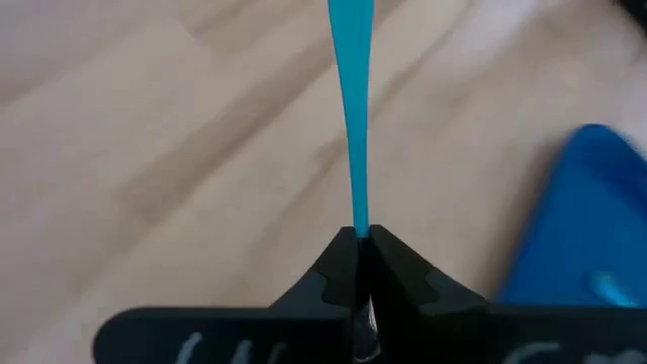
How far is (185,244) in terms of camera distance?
171 millimetres

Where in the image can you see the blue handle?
(350, 112)

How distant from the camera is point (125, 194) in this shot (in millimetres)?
169

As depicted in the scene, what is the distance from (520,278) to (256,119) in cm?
21.5

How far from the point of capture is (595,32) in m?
0.38

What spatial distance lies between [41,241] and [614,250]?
40.3 centimetres

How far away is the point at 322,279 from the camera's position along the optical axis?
68 mm

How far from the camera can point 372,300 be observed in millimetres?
87

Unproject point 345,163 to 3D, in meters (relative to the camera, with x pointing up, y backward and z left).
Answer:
(0.014, -0.217, -0.014)

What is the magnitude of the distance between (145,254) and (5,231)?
59 millimetres

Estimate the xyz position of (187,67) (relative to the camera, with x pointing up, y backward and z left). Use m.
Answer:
(0.073, -0.202, 0.085)

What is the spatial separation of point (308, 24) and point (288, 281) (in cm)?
18.5

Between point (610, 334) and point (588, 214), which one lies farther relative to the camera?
point (588, 214)

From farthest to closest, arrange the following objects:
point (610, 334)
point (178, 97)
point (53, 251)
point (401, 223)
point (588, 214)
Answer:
1. point (588, 214)
2. point (401, 223)
3. point (178, 97)
4. point (53, 251)
5. point (610, 334)

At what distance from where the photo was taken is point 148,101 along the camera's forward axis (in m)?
0.19

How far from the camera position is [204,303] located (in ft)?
0.54

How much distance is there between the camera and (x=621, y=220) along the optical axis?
29.3 centimetres

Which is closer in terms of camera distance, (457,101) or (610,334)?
(610,334)
